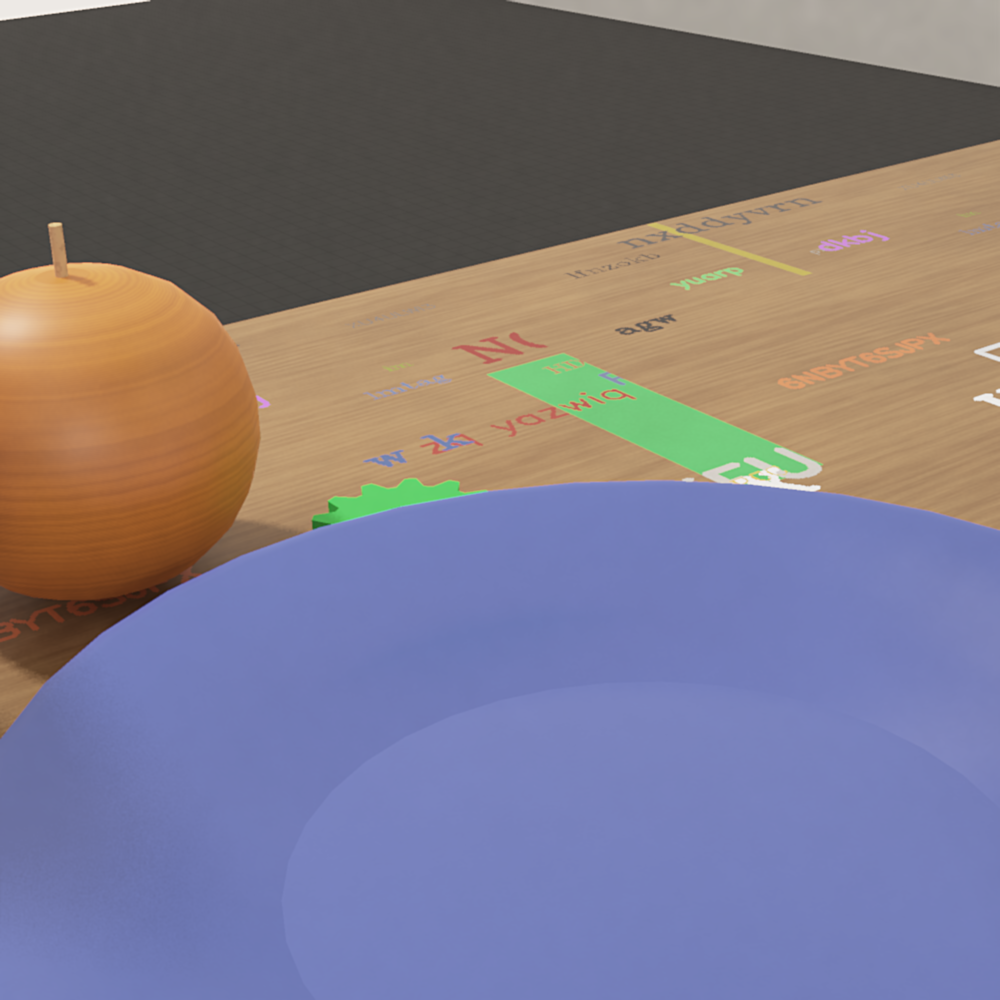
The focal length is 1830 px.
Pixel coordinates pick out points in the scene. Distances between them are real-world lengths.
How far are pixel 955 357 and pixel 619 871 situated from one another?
250 millimetres

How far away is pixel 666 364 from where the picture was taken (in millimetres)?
485

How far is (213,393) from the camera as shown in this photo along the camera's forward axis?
0.348 metres

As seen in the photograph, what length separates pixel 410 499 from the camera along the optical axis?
388 mm

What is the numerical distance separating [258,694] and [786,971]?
0.103m

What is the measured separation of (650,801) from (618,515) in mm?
74

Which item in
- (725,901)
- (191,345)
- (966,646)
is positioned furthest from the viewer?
(191,345)

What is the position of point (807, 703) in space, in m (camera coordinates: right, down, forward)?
(0.053, 0.035, 0.317)

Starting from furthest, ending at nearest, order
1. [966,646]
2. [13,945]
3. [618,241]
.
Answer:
[618,241]
[966,646]
[13,945]

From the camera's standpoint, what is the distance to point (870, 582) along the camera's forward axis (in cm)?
33.2

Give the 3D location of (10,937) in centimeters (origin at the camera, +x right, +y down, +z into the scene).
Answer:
(-6.3, 5.6, 23.4)

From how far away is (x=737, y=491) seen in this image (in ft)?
1.150

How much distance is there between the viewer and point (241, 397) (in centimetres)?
35.7

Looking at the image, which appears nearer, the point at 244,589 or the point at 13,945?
the point at 13,945

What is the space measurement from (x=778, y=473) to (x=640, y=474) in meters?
0.031

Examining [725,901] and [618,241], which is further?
[618,241]

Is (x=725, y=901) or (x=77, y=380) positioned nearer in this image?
(x=725, y=901)

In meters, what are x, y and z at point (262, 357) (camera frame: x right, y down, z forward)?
(-0.065, -0.039, 0.499)

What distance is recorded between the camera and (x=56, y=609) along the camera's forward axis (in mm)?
367

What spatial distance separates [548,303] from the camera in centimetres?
53.4

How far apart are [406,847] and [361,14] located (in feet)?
14.946

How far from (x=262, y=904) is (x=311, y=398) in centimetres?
21.9

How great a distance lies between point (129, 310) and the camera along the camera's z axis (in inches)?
13.56
